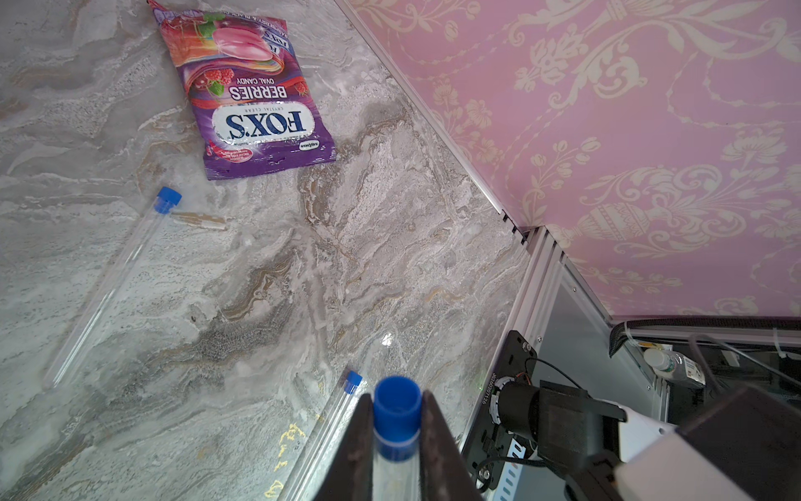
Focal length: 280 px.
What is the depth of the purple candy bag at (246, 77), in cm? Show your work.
Physical span ≈ 11.6 cm
Edges: (188, 98), (296, 61)
Span in pixels = √((296 - 188)² + (98 - 61)²) = 114 px
Depth = focal length · physical span / span in pixels = 280 · 11.6 / 114 = 28.5 cm
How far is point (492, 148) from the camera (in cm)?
50.5
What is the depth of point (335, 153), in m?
0.34
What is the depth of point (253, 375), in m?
0.27
